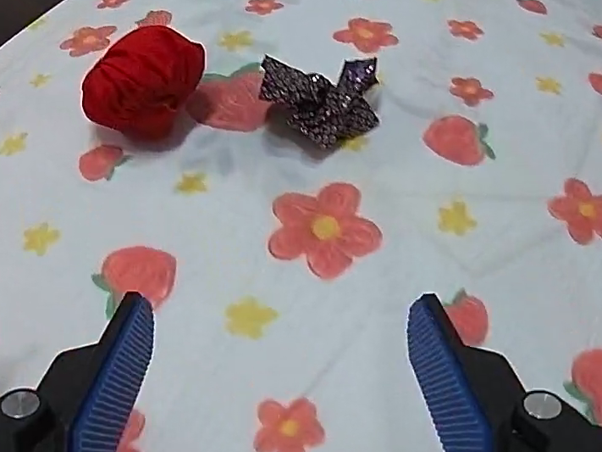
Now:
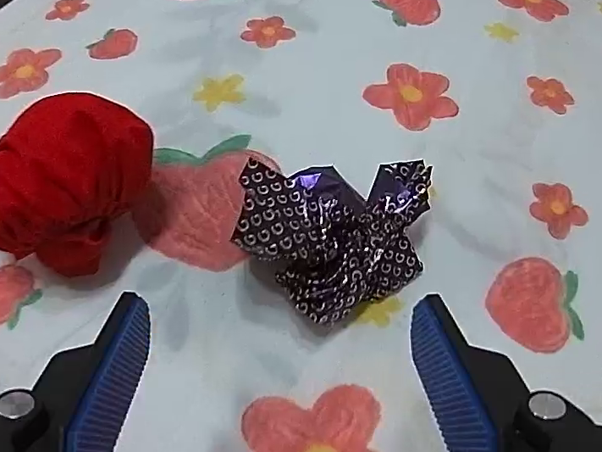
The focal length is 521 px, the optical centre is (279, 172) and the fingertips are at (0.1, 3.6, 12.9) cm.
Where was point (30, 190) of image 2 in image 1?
[136, 72]
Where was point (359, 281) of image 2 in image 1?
[338, 117]
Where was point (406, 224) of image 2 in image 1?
[365, 89]
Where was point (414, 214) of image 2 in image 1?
[369, 83]
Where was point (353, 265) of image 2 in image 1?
[333, 106]
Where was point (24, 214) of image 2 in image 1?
[132, 86]
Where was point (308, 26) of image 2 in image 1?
[292, 1]
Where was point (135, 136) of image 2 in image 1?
[194, 47]
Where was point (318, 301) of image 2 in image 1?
[314, 126]
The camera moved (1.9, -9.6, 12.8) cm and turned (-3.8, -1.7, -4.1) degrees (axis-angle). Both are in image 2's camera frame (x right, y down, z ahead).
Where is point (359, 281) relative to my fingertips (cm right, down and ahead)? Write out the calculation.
Match in image 1: (338, 117)
Lens distortion: small
Corrected for the turn = (338, 117) rotated by (3.8, 1.7, 4.1) degrees = (359, 86)
Shift in y = 86 - 281 = -195 px
Pixels from centre = 86 - 172 = -86 px
Depth = (focal length * move down - pixels from centre * move ahead) / shift = (521 * (-9.6) - (-86) * 12.8) / (-195) = (-5001.6 - (-1100.8)) / (-195) = -3900.8 / (-195) = 20.0 cm
Right of the camera ≈ 3.2 cm
Down from the camera ≈ 4.3 cm
From the fingertips = (right, down, depth) - fingertips = (3.2, 4.3, 20.0) - (0.1, 3.6, 12.9) = (3.1, 0.7, 7.1) cm
Between the fingers? no
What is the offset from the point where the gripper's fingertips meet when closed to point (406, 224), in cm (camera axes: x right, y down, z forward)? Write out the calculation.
Match in image 1: (365, 89)
Lens distortion: small
Corrected for the turn = (365, 89) rotated by (3.8, 1.7, 4.1) degrees = (389, 60)
Shift in y = 60 - 224 = -164 px
Pixels from centre = 60 - 172 = -112 px
Depth = (focal length * move down - pixels from centre * move ahead) / shift = (521 * (-9.6) - (-112) * 12.8) / (-164) = (-5001.6 - (-1433.6)) / (-164) = -3568 / (-164) = 21.8 cm
Right of the camera ≈ 5.5 cm
Down from the camera ≈ 2.2 cm
From the fingertips = (right, down, depth) - fingertips = (5.5, 2.2, 21.8) - (0.1, 3.6, 12.9) = (5.4, -1.4, 8.9) cm
Between the fingers? no
